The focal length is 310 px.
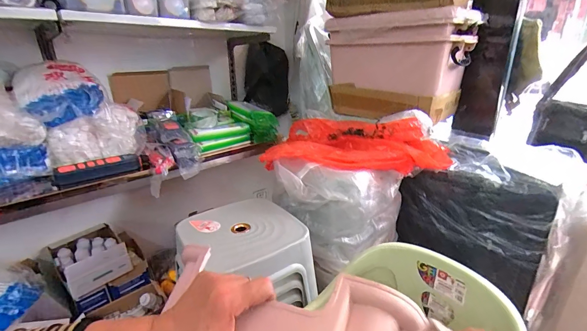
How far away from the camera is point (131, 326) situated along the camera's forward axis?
0.956ft

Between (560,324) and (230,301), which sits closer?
(230,301)

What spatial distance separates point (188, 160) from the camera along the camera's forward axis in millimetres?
836

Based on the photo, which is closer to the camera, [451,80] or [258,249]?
[258,249]

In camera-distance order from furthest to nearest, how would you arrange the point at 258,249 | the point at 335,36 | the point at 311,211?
the point at 335,36 → the point at 311,211 → the point at 258,249

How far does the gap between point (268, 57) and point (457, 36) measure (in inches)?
26.00

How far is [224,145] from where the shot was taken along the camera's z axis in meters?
0.96

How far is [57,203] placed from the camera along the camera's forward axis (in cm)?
69.8

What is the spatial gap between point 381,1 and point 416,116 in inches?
16.33

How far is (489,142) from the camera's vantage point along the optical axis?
3.678ft

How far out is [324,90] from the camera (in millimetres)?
1097

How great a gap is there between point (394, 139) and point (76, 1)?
0.81 meters

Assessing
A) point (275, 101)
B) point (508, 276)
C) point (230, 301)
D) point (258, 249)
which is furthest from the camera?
point (275, 101)

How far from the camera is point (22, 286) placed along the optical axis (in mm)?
769

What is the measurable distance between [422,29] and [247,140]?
62.2cm

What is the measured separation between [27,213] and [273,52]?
911 millimetres

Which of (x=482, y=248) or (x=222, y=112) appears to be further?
(x=222, y=112)

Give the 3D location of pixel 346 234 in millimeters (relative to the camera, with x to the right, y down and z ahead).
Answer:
(132, 173, 775)

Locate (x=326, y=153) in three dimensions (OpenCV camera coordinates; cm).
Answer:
(9.2, -3.3, 86.8)

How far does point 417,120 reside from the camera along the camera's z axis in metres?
0.86

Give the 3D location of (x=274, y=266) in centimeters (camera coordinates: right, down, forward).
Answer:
(-3.9, 20.5, 62.6)

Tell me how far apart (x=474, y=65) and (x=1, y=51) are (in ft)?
4.72

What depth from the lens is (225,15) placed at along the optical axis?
2.839ft
